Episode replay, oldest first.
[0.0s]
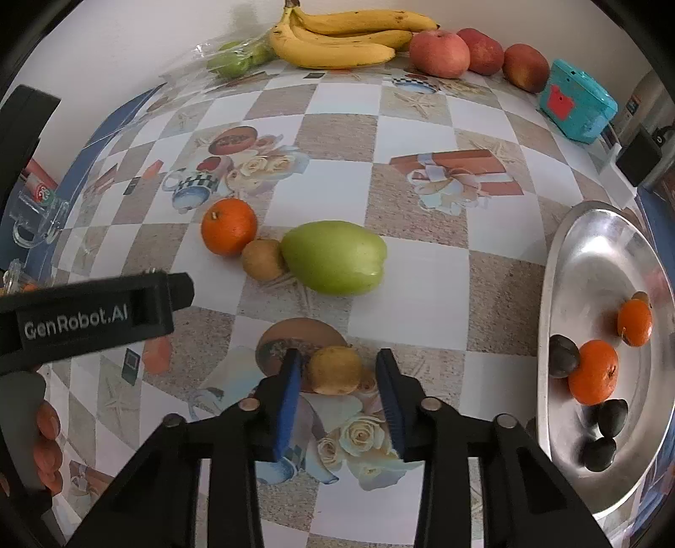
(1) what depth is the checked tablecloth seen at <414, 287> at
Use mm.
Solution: approx. 140 millimeters
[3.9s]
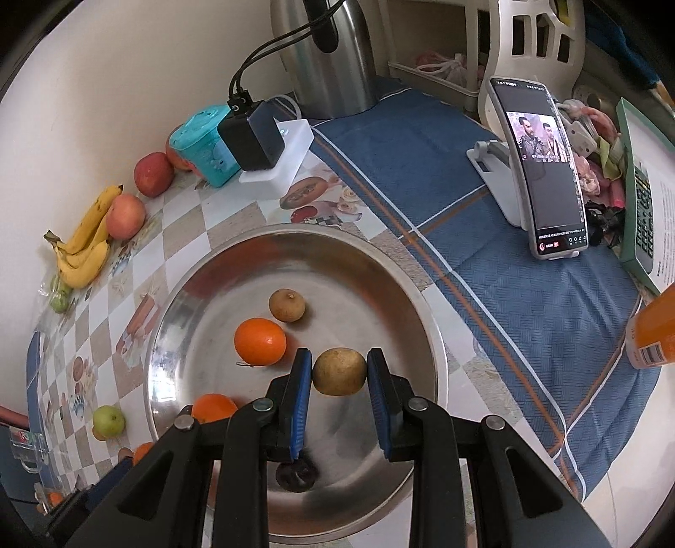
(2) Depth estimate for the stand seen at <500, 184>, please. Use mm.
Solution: approx. 206 millimeters
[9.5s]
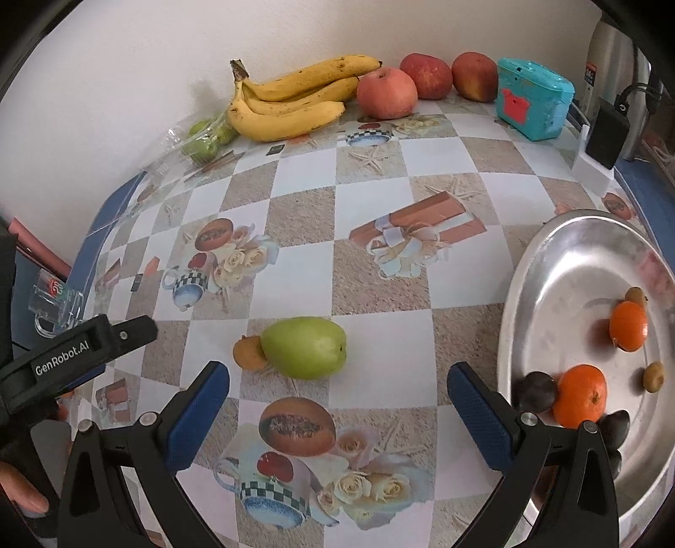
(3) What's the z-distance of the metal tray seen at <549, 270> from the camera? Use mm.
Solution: approx. 133 millimeters
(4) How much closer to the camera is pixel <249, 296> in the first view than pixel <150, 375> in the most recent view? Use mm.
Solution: 45 millimeters
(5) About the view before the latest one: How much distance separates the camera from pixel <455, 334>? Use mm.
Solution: approx. 168 millimeters
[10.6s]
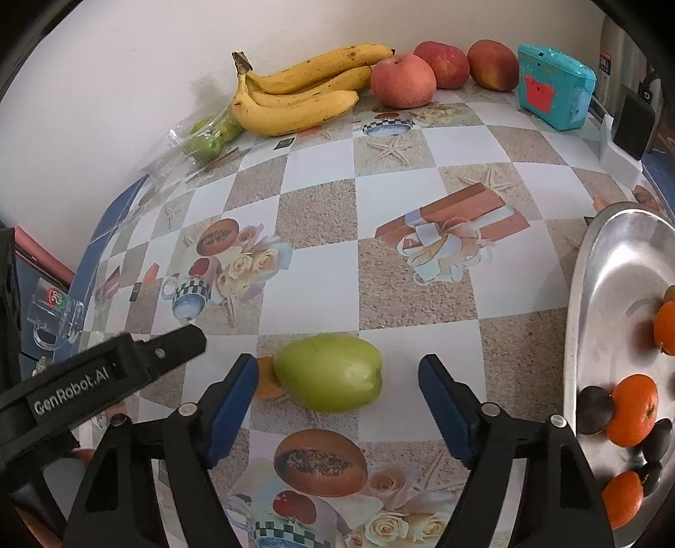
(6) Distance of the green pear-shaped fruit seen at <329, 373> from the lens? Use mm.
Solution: approx. 103 millimeters
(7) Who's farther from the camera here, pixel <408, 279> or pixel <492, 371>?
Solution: pixel <408, 279>
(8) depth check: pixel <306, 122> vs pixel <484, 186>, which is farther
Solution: pixel <306, 122>
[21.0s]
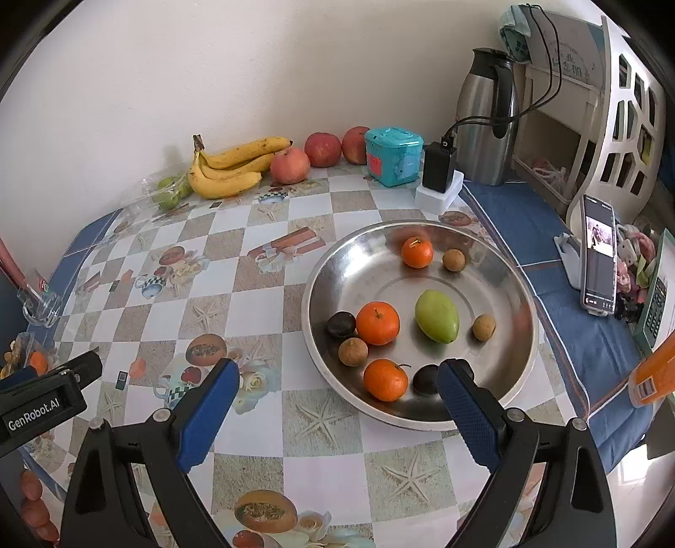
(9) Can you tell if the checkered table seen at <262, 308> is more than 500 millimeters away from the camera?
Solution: no
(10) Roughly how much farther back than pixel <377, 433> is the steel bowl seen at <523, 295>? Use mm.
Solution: approx. 30 millimeters
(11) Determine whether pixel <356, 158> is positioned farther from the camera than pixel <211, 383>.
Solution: yes
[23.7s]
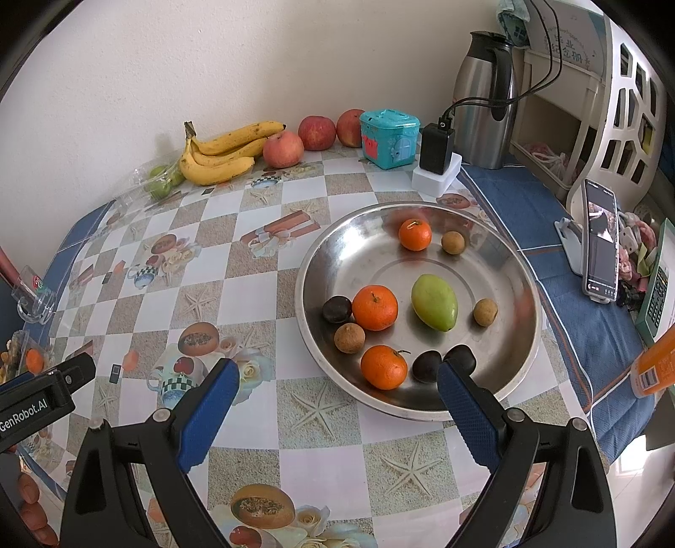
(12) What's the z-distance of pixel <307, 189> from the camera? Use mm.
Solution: approx. 366 millimeters
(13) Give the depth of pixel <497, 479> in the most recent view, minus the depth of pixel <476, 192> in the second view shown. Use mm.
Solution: -171 millimeters
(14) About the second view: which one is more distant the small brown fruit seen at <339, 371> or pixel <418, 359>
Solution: pixel <418, 359>
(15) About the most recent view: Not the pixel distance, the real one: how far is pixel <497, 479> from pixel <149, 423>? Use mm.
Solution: approx. 97 millimeters
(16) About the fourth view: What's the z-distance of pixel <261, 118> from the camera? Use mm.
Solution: approx. 252 millimeters
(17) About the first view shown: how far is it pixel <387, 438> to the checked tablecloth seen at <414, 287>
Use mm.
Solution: approx. 83 millimeters
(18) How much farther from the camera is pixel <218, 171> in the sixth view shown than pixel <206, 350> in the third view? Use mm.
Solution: 209 millimeters
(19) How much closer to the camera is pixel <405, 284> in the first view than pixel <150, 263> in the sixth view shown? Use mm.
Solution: 177 millimeters
